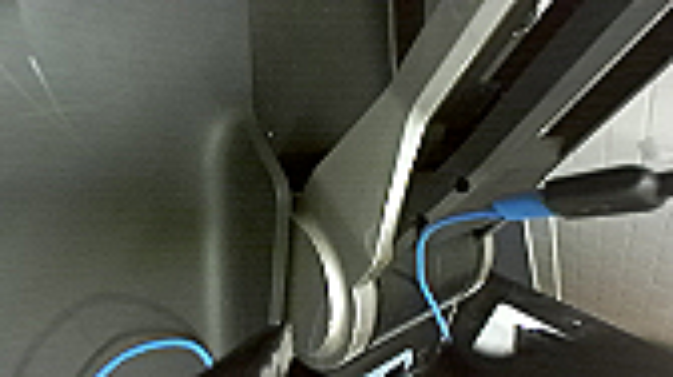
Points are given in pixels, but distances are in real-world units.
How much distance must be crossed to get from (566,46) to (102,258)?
26.1 centimetres

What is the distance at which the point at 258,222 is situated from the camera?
0.783ft

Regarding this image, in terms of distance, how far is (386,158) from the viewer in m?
0.199

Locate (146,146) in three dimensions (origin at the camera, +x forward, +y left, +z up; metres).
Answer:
(0.214, 0.111, 0.031)

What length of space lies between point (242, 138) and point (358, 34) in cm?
18.2

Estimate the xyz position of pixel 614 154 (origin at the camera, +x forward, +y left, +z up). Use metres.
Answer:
(1.042, -0.828, 0.129)

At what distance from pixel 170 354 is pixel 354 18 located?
0.322m

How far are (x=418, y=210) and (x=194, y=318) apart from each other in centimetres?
17.2

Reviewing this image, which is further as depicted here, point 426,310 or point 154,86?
point 426,310

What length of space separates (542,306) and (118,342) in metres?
0.930

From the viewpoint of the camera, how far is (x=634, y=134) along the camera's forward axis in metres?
0.961

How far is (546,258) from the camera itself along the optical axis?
5.304ft

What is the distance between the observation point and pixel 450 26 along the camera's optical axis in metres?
0.173

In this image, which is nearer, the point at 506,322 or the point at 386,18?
the point at 386,18

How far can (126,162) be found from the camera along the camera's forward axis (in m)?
0.209

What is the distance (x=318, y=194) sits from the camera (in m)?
0.230

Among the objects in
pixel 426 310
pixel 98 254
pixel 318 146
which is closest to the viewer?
pixel 98 254

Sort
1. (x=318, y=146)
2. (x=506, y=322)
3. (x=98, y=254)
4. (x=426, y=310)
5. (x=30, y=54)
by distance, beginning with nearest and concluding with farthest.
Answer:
(x=30, y=54) → (x=98, y=254) → (x=426, y=310) → (x=318, y=146) → (x=506, y=322)

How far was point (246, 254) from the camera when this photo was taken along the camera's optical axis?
24.7cm

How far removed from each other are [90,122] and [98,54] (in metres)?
0.037

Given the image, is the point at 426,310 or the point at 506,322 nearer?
the point at 426,310

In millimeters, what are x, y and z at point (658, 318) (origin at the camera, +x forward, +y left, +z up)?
(1394, -1280, -470)

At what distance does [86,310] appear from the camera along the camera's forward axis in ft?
0.679
